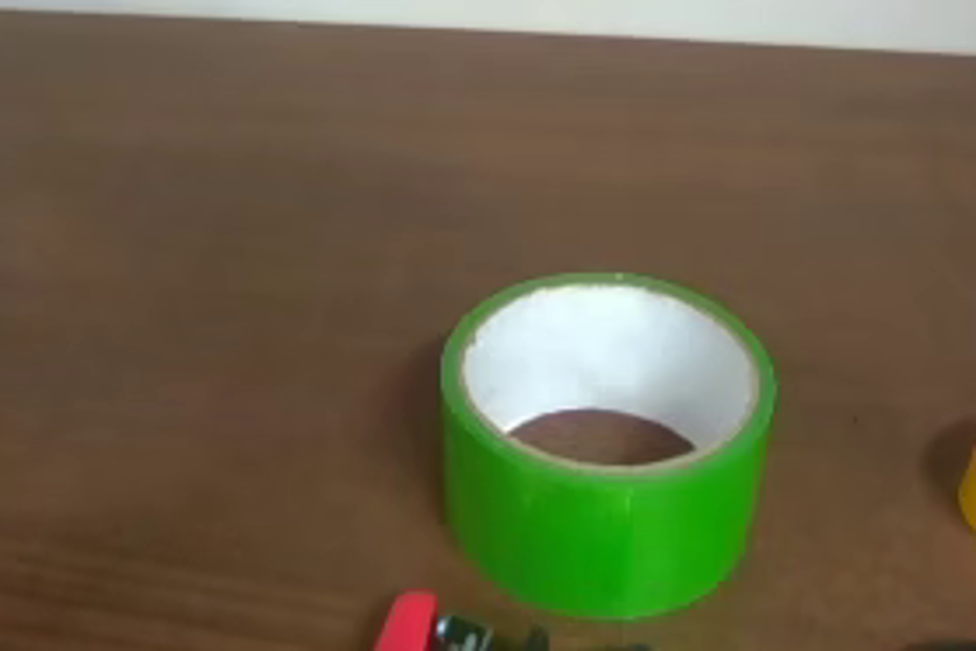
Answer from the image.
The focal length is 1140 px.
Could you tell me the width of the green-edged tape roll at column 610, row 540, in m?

about 0.080 m

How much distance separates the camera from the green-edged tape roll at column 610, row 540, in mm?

about 279 mm

